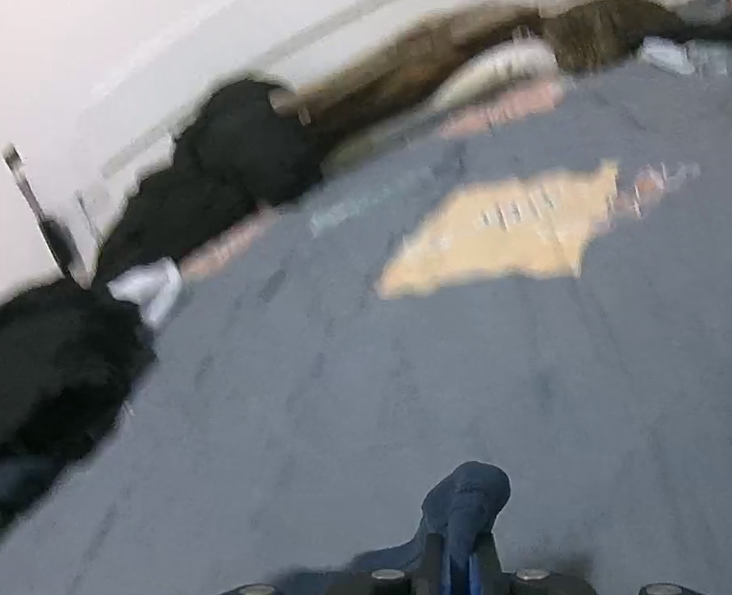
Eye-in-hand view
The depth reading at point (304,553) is two hundred forty-five millimetres.
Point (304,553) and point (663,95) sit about six hundred twenty-seven millimetres from each other.
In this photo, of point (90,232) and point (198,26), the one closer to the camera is point (198,26).
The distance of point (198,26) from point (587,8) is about nine hundred fifty-two millimetres.
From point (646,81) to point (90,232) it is one thousand six hundred eighteen millimetres.
